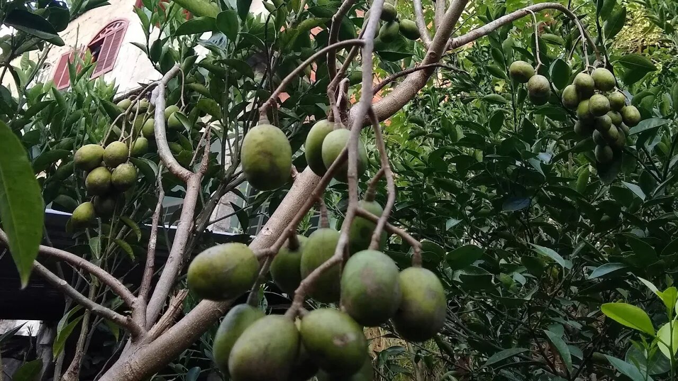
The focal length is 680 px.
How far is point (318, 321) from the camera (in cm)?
58.6
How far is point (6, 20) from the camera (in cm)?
122.7
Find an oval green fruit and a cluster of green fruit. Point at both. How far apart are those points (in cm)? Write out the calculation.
Oval green fruit: at (420, 305), depth ≈ 61.3 cm
Cluster of green fruit: at (588, 106), depth ≈ 110.4 cm
Offset across the image ≈ 40.9 cm
Depth offset = 110.4 - 61.3 = 49.1 cm
Total distance = sqrt(offset across the image^2 + depth offset^2) = sqrt(40.9^2 + 49.1^2) = 63.9 cm
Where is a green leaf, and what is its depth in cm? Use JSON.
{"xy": [629, 316], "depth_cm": 83.9}
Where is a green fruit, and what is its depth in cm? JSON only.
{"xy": [370, 287], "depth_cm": 57.6}
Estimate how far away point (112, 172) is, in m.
1.233
